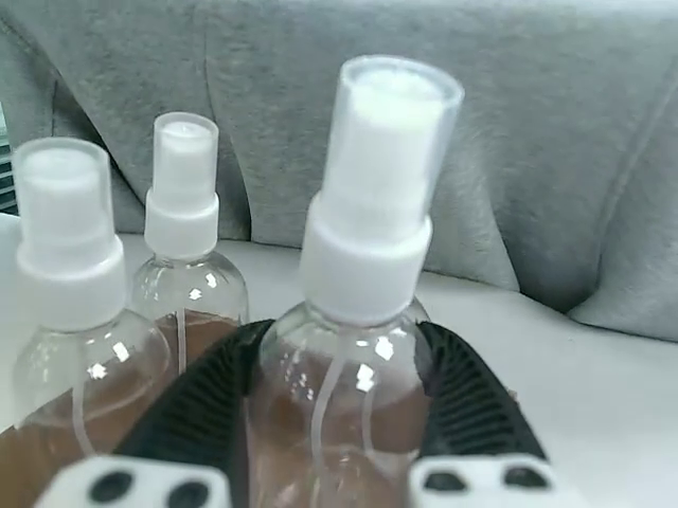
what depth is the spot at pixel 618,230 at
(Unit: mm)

295 mm.

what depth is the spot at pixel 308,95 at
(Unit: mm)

280 mm.

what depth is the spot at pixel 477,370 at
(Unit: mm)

105 mm.

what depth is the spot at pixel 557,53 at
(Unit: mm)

226 mm.

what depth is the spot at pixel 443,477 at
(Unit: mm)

76 mm.

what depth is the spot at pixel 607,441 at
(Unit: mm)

262 mm.

